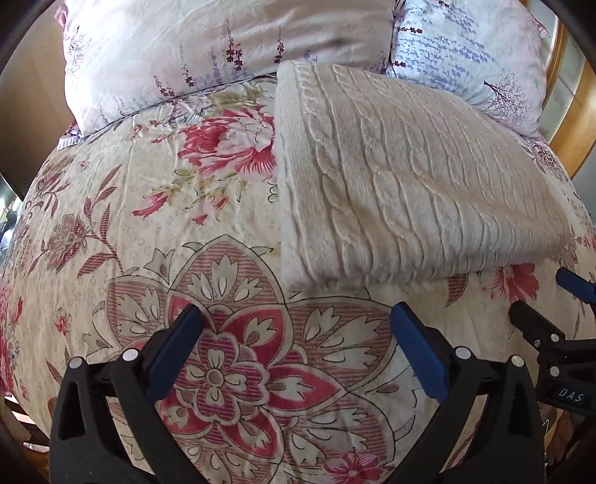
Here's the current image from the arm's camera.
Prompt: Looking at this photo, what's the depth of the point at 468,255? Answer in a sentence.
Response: It's roughly 0.101 m from the lens.

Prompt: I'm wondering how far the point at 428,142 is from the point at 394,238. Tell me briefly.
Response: Close to 0.074 m.

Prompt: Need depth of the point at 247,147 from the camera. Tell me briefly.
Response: About 0.177 m from the camera.

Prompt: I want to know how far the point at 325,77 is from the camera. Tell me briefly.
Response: Close to 0.142 m.

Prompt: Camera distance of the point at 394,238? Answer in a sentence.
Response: I'd estimate 0.096 m.

